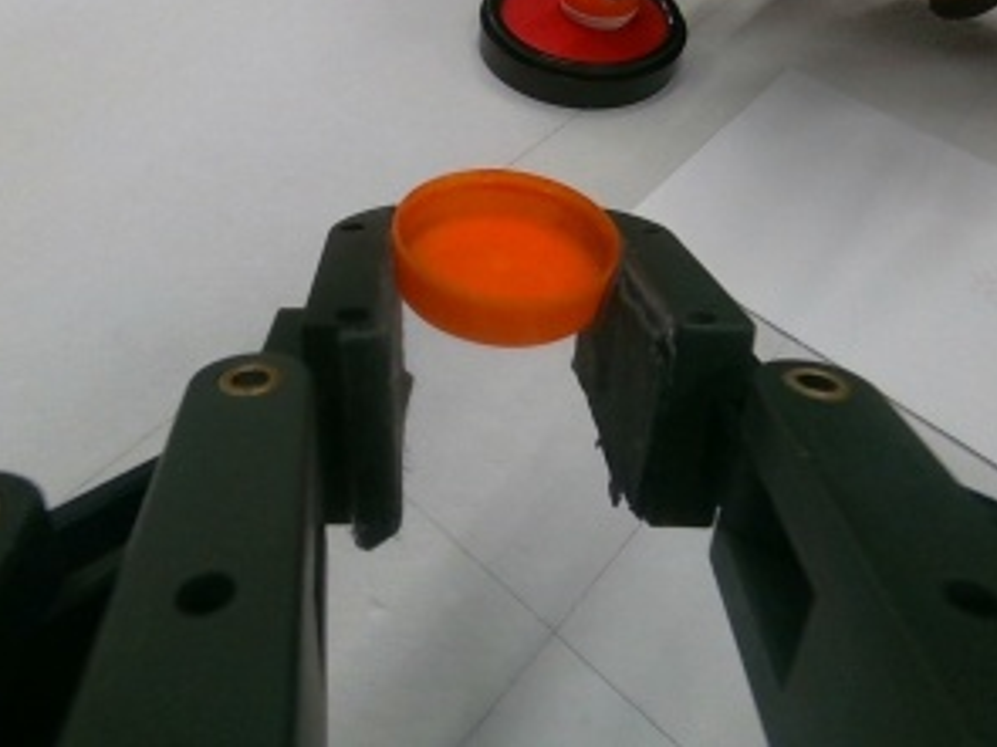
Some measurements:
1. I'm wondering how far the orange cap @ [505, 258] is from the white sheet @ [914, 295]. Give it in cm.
Approx. 14.7 centimetres
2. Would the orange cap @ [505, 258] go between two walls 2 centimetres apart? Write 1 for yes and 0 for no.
0
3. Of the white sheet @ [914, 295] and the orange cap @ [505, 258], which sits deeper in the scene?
The white sheet
